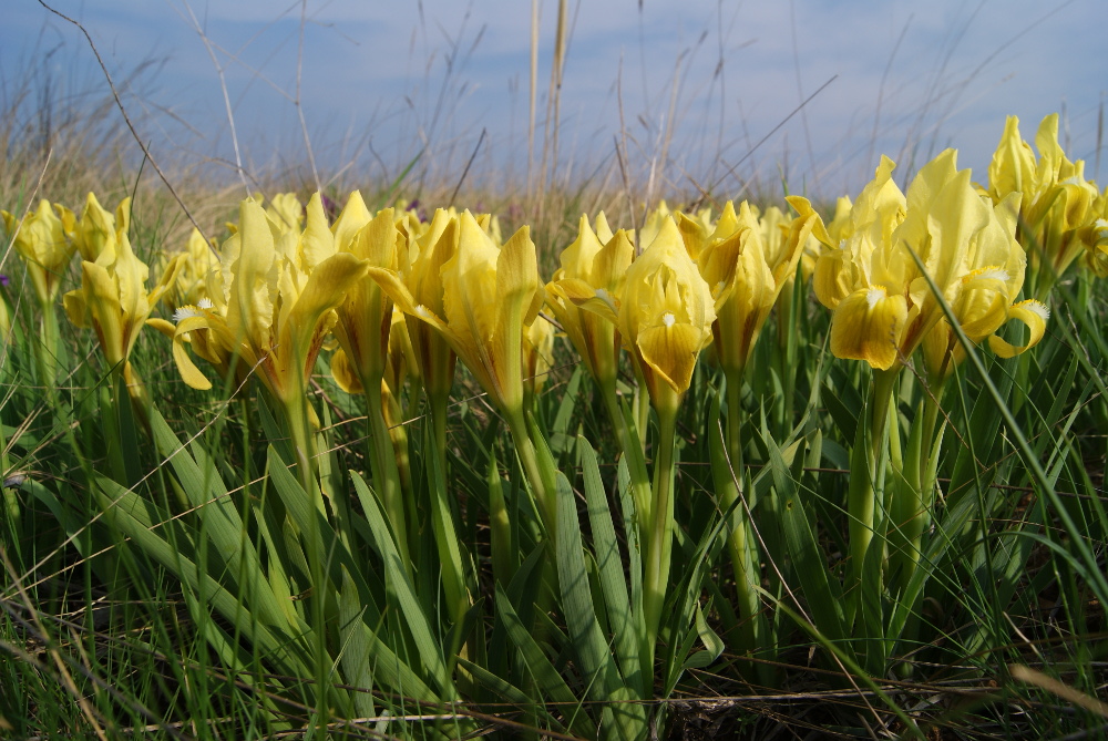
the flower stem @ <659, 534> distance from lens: 27cm
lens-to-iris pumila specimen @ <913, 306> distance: 27cm
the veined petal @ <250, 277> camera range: 27cm
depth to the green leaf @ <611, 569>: 27cm
